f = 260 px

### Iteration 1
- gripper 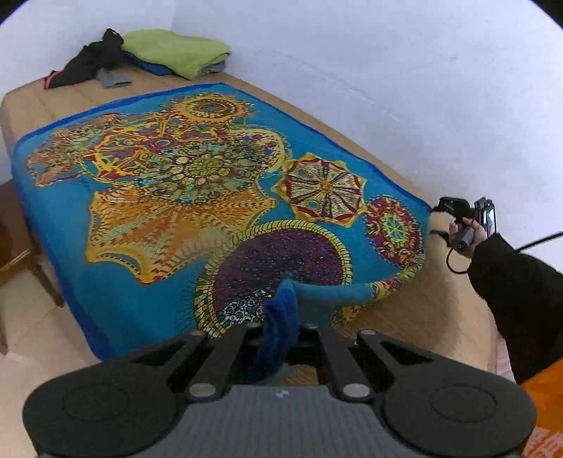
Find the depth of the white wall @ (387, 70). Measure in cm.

60.3

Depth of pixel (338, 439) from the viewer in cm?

4.3

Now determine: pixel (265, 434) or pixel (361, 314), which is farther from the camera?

pixel (361, 314)


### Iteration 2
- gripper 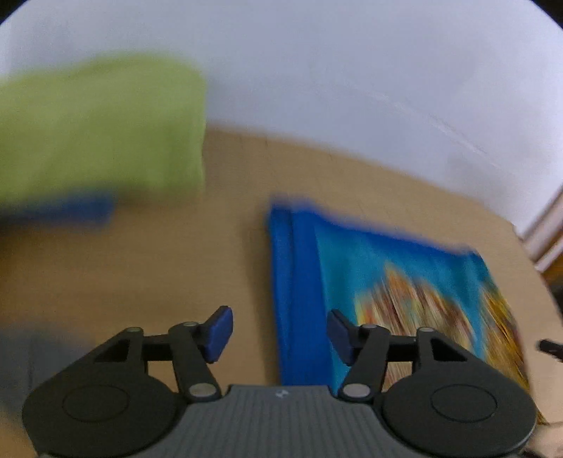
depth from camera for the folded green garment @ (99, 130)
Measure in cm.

20.8

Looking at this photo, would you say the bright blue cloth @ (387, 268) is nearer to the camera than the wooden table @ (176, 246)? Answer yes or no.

No


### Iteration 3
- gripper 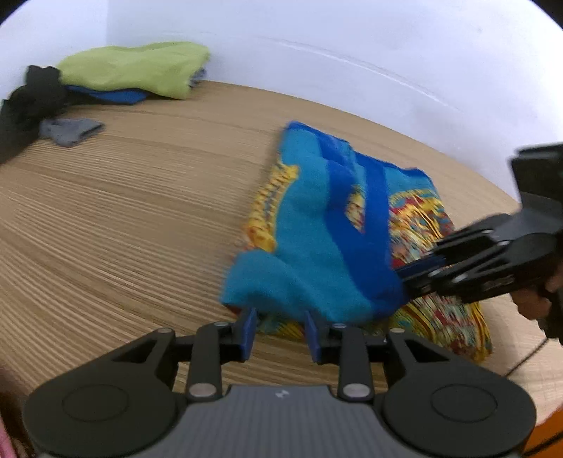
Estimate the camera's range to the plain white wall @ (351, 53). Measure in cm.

56.7

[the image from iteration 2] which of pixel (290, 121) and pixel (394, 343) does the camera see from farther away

pixel (290, 121)

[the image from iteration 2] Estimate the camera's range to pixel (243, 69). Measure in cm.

39.9

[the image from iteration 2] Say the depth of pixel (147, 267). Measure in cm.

21.7

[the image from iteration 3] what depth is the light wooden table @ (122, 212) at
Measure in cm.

26.7

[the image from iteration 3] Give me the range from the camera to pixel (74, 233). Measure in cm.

22.9

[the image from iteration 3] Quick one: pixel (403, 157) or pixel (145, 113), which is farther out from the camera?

pixel (403, 157)

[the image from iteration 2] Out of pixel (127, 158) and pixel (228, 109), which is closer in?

pixel (127, 158)

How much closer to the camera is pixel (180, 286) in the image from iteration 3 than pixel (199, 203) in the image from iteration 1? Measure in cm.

19.3

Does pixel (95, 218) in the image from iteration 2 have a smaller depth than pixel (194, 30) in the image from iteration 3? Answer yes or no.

Yes

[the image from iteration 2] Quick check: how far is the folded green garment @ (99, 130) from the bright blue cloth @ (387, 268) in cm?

36.2

